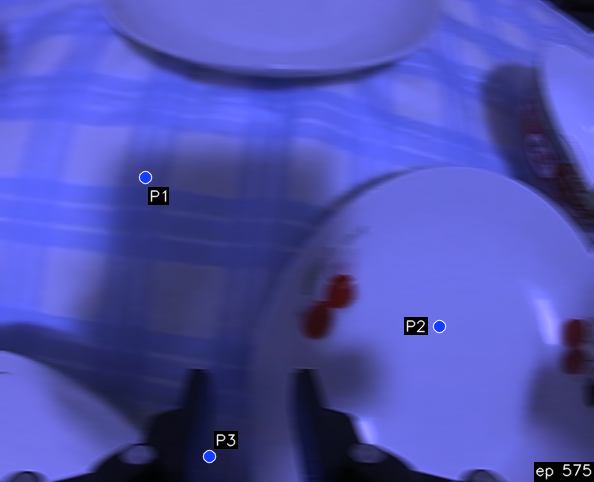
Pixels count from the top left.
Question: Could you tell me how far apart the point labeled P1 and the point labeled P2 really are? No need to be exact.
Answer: 14 centimeters.

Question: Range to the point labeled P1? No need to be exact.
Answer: 15 centimeters.

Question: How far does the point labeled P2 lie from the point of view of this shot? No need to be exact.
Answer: 16 centimeters.

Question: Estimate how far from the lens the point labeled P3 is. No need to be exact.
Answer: 13 centimeters.

